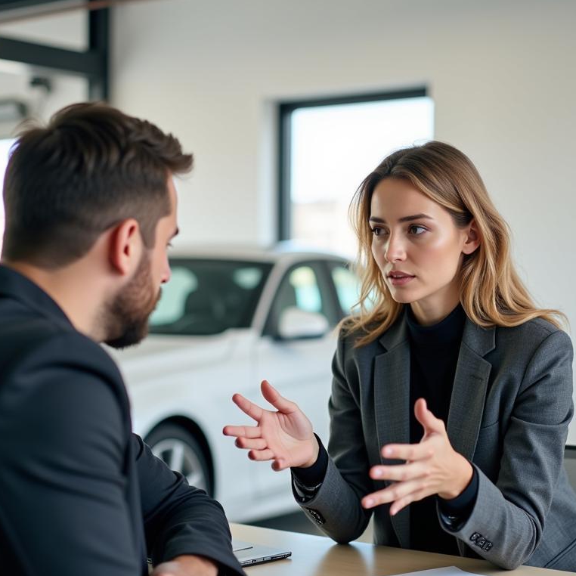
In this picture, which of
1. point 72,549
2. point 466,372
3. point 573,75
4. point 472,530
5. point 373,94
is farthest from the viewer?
point 373,94

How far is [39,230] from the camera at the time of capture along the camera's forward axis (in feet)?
4.98

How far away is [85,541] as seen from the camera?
1265mm

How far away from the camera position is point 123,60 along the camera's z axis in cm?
904

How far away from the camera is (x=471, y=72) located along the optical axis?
7.05 metres

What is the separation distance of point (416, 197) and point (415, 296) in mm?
216

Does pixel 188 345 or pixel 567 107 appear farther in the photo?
pixel 567 107

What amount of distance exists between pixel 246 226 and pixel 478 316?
589 centimetres

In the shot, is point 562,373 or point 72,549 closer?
point 72,549

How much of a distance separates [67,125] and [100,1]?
723 centimetres

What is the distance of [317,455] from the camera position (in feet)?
7.46

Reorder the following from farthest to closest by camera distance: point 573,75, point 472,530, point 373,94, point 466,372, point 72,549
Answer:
point 373,94 → point 573,75 → point 466,372 → point 472,530 → point 72,549

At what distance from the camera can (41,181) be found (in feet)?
4.97

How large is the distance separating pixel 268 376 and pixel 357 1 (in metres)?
3.11

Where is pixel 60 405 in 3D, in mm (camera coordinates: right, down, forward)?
(-259, 134, 1290)

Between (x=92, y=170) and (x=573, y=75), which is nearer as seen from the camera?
(x=92, y=170)

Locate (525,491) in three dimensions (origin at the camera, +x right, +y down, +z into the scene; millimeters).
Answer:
(449, 385, 2153)

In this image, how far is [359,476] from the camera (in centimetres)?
252

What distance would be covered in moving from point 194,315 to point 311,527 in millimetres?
1234

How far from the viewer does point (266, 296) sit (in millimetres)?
5809

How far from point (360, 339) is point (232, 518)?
2999 millimetres

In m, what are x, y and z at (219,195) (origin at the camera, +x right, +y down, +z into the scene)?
(-0.51, -0.68, 8.45)

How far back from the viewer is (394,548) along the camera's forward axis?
219 centimetres
